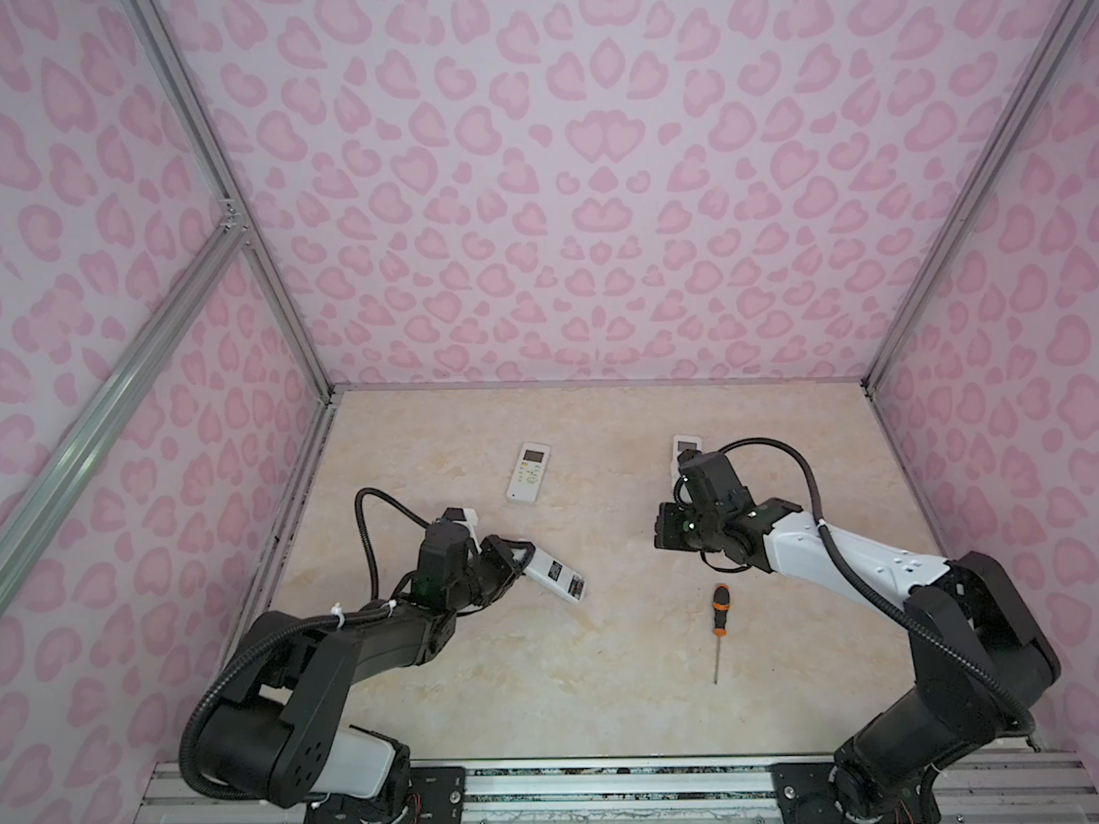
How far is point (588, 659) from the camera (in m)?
0.867
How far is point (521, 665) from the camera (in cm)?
86.3
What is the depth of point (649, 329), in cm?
116.2
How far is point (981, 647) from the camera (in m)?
0.458
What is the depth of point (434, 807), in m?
0.736
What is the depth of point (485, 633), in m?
0.890
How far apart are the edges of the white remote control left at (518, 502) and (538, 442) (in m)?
0.129
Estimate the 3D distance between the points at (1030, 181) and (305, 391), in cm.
131.5
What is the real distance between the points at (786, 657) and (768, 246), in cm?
69.0
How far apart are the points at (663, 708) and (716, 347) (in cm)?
71.0
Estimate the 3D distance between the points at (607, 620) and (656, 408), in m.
0.468
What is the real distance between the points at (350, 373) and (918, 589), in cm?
110.4
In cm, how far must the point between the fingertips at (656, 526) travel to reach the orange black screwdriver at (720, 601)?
15.4
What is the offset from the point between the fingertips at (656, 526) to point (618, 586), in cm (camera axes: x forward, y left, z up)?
1.7, 6.0, -10.1
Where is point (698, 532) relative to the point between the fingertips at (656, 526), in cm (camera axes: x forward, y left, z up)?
-14.0, -3.5, 1.5
